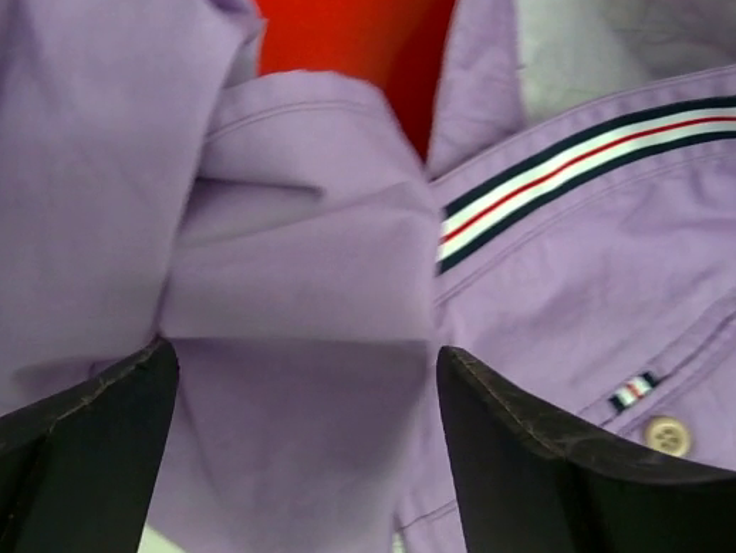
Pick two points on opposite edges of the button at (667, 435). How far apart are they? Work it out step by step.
Physical size ~ 1.7 cm
Edges: (645, 428), (691, 443)
Size in the image = sqrt((691 - 645)**2 + (443 - 428)**2) = 48 px
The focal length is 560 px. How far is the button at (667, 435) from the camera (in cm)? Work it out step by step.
Depth = focal length * physical size / size in the image = 560 * 1.7 / 48 = 19.8 cm
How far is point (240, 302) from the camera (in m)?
0.153
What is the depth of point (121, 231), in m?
0.142
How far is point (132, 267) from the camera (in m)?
0.146
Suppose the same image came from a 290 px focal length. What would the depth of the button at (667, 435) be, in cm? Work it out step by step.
Depth = focal length * physical size / size in the image = 290 * 1.7 / 48 = 10.3 cm
